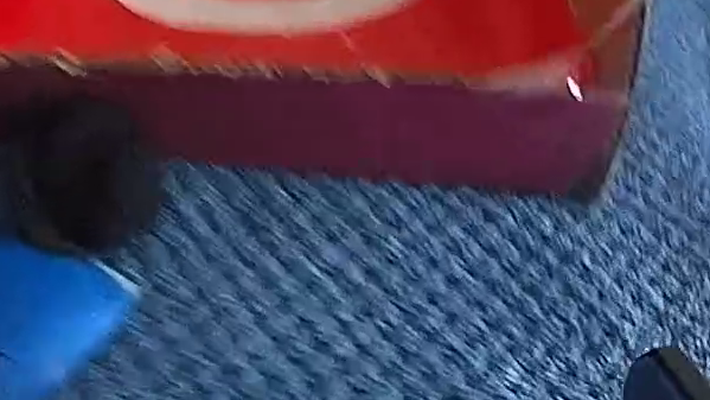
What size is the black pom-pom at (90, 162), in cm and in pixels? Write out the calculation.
Physical size ≈ 3.4 cm
Opposite edges: (84, 99), (99, 253)
Size in pixels = √((99 − 84)² + (253 − 99)²) = 155 px
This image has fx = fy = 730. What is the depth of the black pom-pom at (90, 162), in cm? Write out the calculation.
Distance from the camera = focal length × physical size / size in pixels = 730 × 3.4 / 155 = 16.0 cm
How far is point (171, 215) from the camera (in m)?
0.174
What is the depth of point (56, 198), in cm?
15.2
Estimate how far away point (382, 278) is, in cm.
16.1
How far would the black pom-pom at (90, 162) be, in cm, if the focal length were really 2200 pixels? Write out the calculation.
Distance from the camera = focal length × physical size / size in pixels = 2200 × 3.4 / 155 = 48.3 cm
